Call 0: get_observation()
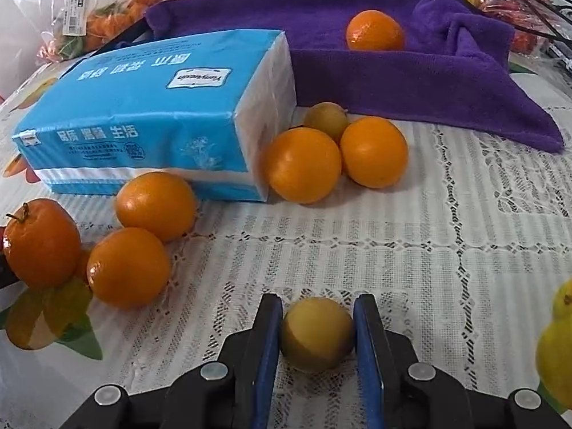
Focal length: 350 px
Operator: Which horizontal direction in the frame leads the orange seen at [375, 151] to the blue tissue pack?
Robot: left
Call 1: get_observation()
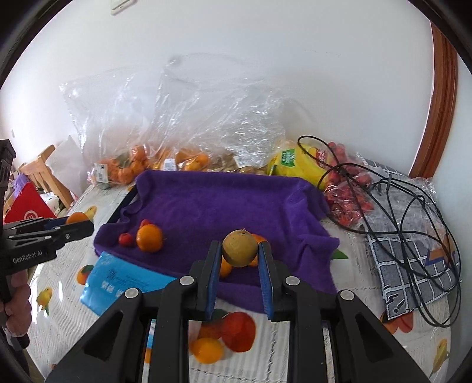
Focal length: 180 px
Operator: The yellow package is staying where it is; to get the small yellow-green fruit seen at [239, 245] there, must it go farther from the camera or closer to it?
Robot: farther
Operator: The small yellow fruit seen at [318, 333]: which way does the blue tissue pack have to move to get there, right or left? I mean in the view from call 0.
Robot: right
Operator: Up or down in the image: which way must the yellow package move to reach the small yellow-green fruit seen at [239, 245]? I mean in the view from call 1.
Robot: down
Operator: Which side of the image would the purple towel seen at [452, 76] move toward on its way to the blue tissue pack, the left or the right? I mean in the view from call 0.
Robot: left
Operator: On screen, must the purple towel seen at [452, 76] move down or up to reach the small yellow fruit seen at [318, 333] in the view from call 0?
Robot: down
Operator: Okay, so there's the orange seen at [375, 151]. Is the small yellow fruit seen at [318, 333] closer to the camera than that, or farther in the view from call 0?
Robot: closer
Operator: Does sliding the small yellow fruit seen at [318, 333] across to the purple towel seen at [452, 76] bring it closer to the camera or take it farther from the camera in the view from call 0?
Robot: farther
